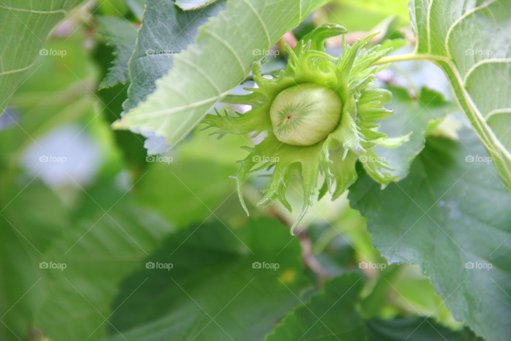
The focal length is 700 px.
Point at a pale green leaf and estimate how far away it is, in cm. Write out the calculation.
Position in the image: (121, 46)
Edge pixels: (117, 82), (118, 17)
Size in pixels = √((118 − 117)² + (82 − 17)²) = 65 px
Actual size ≈ 1.8 cm
Distance from the camera = focal length × actual size ÷ size in pixels = 700 × 1.8 ÷ 65 = 19.4 cm
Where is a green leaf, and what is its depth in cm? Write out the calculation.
Position in the image: (411, 125)
Edge pixels: (389, 171), (428, 89)
Size in pixels = √((428 − 389)² + (171 − 89)²) = 91 px
Actual size ≈ 2.6 cm
Distance from the camera = focal length × actual size ÷ size in pixels = 700 × 2.6 ÷ 91 = 20.0 cm
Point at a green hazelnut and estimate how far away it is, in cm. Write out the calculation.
Position in the image: (305, 114)
Edge pixels: (272, 125), (341, 101)
Size in pixels = √((341 − 272)² + (125 − 101)²) = 73 px
Actual size ≈ 1.8 cm
Distance from the camera = focal length × actual size ÷ size in pixels = 700 × 1.8 ÷ 73 = 17.3 cm
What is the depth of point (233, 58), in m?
0.155
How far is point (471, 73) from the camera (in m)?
0.174
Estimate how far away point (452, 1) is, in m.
0.176
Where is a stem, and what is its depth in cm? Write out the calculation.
Position in the image: (411, 58)
Edge pixels: (374, 63), (448, 58)
Size in pixels = √((448 − 374)² + (63 − 58)²) = 74 px
Actual size ≈ 1.9 cm
Distance from the camera = focal length × actual size ÷ size in pixels = 700 × 1.9 ÷ 74 = 18.0 cm
